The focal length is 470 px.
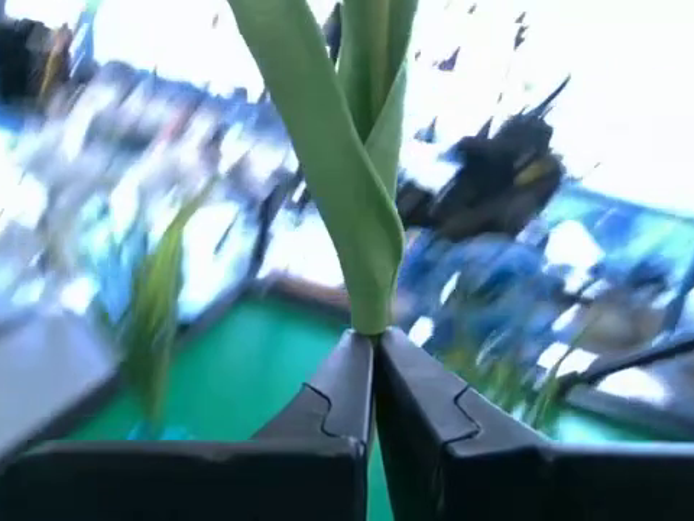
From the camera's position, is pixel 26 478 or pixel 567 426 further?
pixel 567 426

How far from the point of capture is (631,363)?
70.0 cm

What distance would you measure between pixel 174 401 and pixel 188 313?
0.603 ft

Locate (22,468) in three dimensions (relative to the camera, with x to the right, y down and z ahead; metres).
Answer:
(-0.026, 0.016, 0.036)

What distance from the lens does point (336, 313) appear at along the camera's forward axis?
2.689ft

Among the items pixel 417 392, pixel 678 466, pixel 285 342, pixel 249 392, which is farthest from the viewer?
pixel 285 342

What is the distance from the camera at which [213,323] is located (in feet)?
2.306

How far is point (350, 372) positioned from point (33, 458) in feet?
0.164

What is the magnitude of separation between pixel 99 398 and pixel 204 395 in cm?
11.5

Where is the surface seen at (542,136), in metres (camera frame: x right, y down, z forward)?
(0.198, -0.125, 0.480)

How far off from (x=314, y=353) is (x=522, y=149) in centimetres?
39.8

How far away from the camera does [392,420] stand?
8.3 cm

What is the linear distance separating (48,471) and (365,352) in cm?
5.9

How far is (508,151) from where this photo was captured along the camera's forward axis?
1.530 feet

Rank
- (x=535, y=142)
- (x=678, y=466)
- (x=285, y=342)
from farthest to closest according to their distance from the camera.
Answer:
(x=285, y=342)
(x=535, y=142)
(x=678, y=466)

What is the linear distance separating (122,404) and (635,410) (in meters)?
0.722

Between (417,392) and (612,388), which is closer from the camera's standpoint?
(417,392)

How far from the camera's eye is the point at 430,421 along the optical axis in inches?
2.56

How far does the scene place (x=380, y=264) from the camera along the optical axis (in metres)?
0.103

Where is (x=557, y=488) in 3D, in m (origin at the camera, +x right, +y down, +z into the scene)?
(0.015, 0.017, 0.034)

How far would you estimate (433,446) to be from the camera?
6.3 cm

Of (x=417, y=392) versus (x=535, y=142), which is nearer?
(x=417, y=392)

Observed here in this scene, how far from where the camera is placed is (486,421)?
0.063 m
